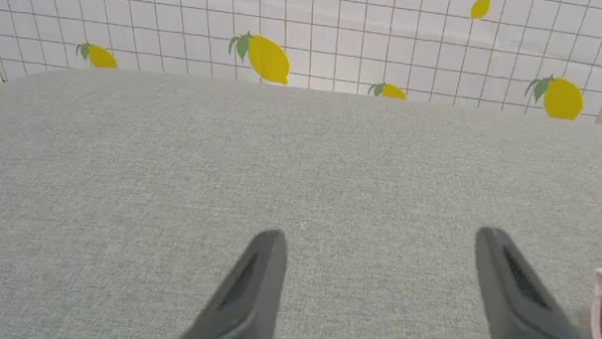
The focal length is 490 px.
- the spot at pixel (256, 282) depth estimate: 0.091 metres
- the spot at pixel (406, 83) camera depth: 0.963 metres
- depth reading for the spot at pixel (516, 336): 0.075 metres
